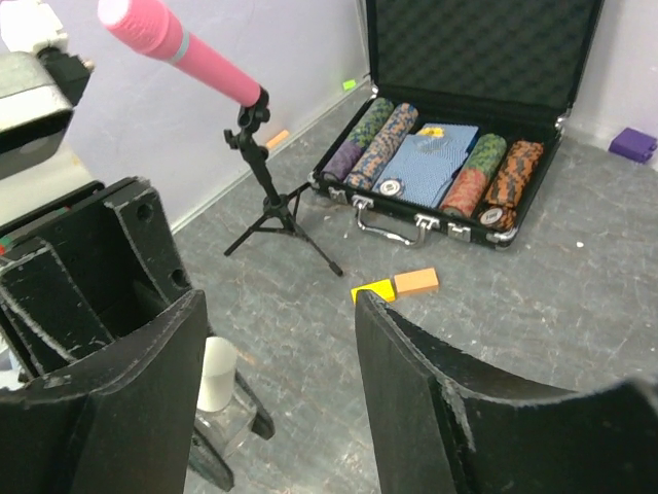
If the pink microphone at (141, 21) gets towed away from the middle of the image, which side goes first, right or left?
left
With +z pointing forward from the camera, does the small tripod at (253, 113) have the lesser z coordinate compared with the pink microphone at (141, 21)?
no
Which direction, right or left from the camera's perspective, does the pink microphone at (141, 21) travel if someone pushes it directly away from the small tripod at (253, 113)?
left
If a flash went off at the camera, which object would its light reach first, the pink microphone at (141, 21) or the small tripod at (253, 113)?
the pink microphone
